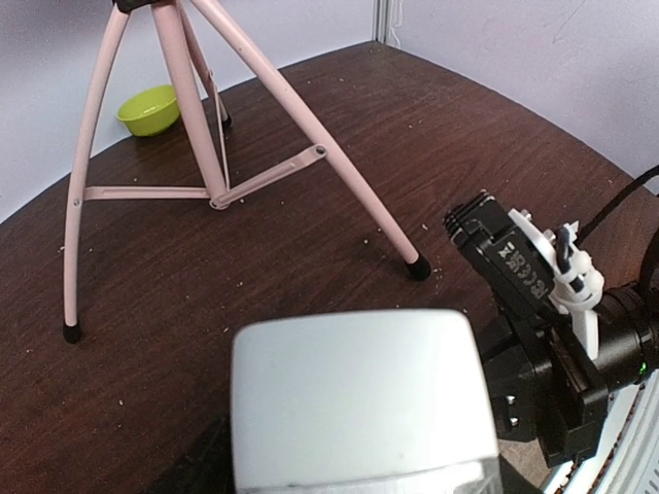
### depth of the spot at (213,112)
About 51.2 centimetres from the camera.

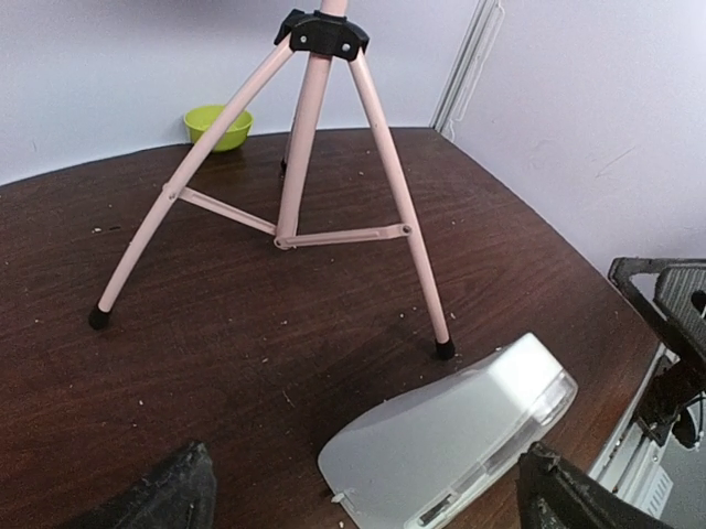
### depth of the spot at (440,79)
About 79.8 centimetres from the camera.

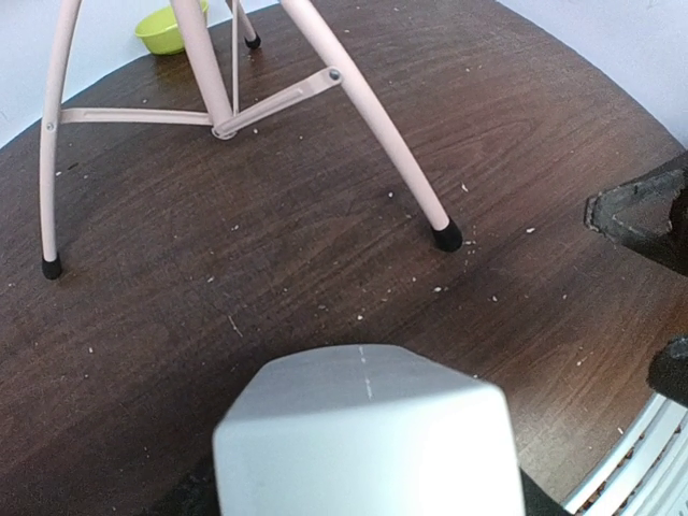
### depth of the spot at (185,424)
About 21.6 centimetres from the camera.

